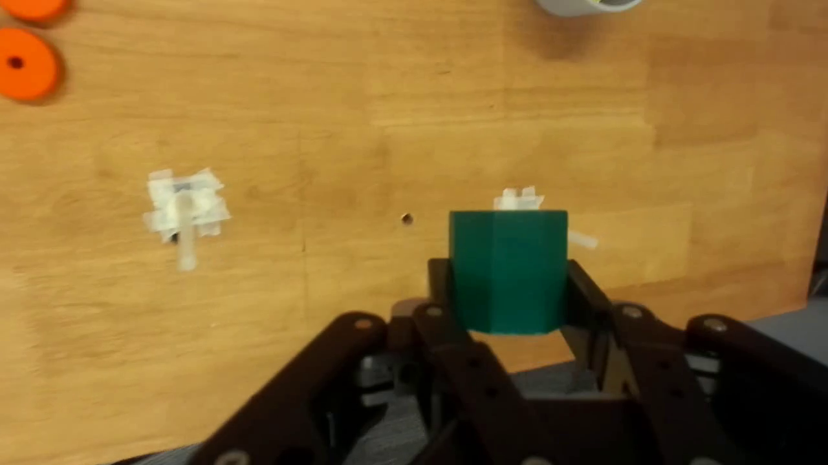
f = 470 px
How wide does the green block located at column 510, row 271 measure? Use metres. Just the number. Answer: 0.036
camera to the green block located at column 510, row 271 distance pls
Use metres. Just the number. Answer: 0.145
